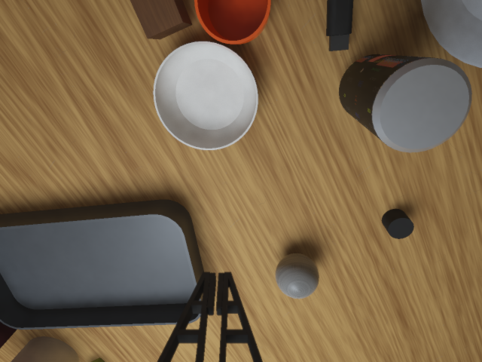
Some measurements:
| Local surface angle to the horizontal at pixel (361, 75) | 90° |
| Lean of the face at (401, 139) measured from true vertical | 90° |
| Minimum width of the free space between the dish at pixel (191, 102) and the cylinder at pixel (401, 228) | 20.4 cm |
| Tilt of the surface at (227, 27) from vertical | 90° |
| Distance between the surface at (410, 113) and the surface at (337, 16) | 12.9 cm |
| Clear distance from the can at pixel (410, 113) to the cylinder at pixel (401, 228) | 12.1 cm |
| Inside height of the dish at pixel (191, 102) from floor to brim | 2.6 cm |
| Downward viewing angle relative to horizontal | 66° |
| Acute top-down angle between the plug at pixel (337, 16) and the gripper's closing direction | 85° |
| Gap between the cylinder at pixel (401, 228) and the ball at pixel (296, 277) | 9.7 cm |
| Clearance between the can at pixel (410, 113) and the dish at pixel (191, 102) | 8.5 cm |
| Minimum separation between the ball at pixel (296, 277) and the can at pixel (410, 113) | 18.1 cm |
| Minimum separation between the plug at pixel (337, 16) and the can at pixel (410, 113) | 1.6 cm |
